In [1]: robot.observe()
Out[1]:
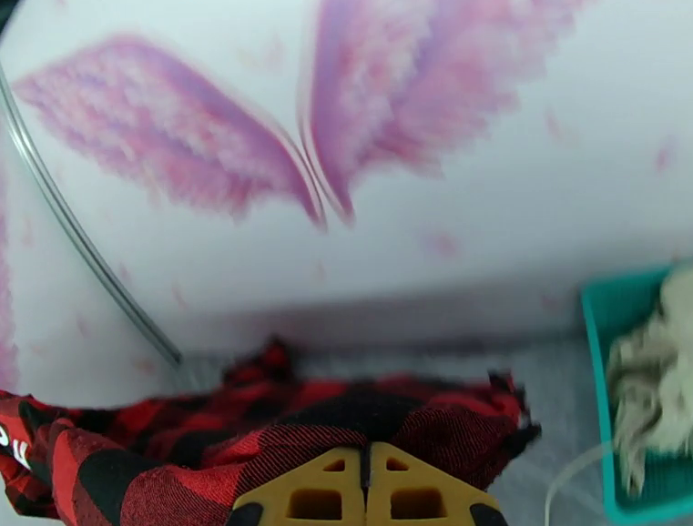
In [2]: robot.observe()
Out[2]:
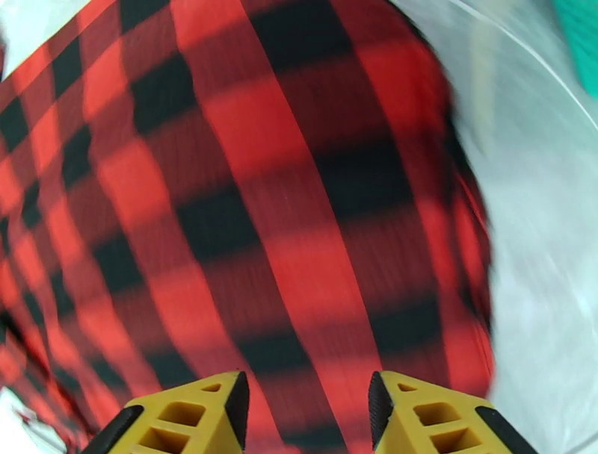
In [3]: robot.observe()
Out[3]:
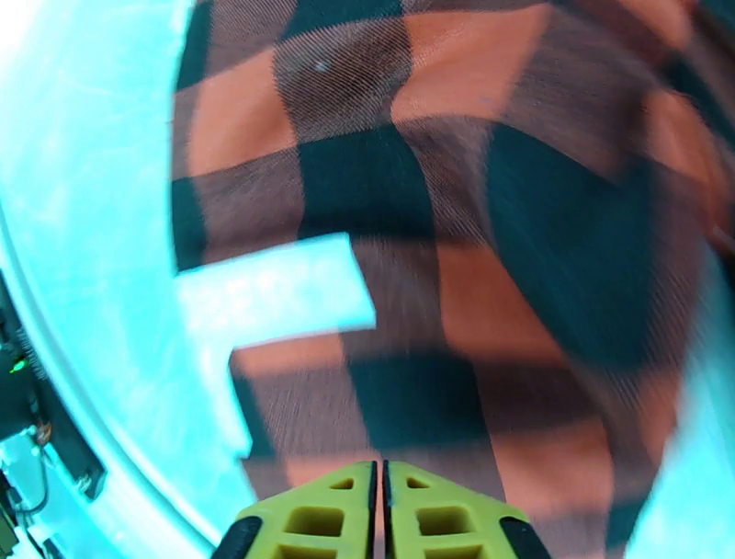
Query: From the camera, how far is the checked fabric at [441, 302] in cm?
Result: 10.9 cm
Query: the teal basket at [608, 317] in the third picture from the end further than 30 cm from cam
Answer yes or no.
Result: Yes
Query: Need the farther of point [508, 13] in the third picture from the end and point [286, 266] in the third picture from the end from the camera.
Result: Point [286, 266] in the third picture from the end
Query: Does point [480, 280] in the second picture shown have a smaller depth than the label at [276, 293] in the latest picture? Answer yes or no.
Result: No
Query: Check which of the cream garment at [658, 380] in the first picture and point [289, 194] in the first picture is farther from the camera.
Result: Point [289, 194] in the first picture
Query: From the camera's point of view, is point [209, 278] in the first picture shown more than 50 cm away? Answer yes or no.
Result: Yes
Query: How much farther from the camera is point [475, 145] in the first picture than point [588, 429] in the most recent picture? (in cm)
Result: 30.1 cm
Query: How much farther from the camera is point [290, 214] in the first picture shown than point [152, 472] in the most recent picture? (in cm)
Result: 37.8 cm
